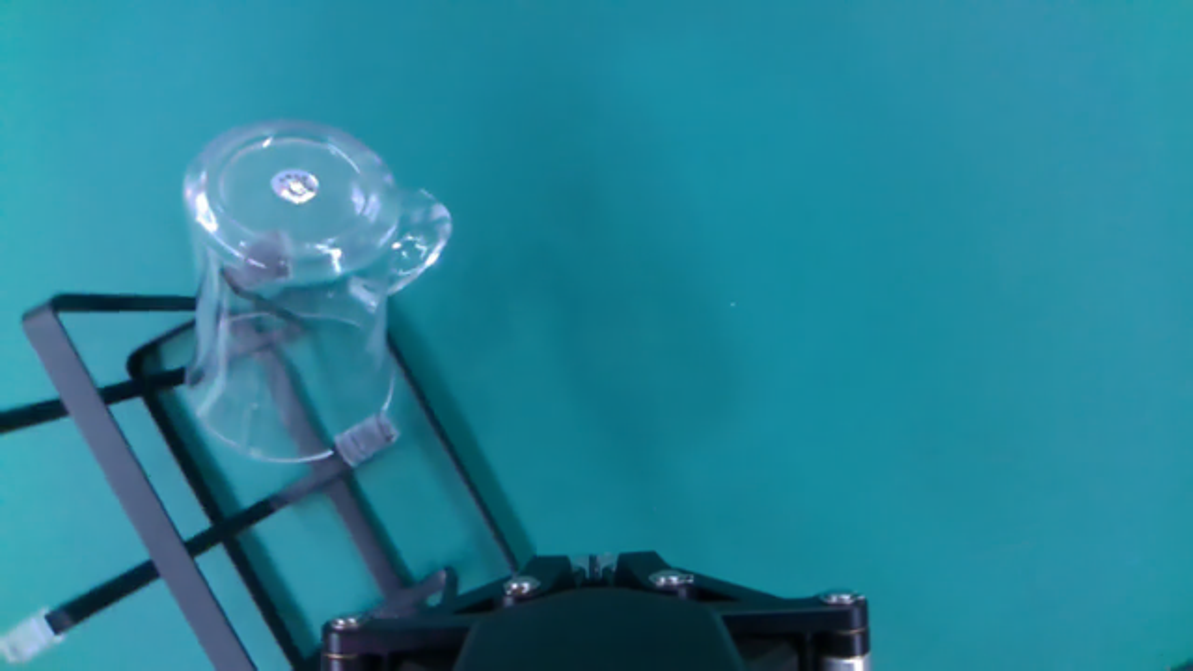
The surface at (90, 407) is 16.6 cm above the table.
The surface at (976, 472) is 0.0 cm above the table.
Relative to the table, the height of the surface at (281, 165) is 13.1 cm.
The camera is 44.5 cm above the table.
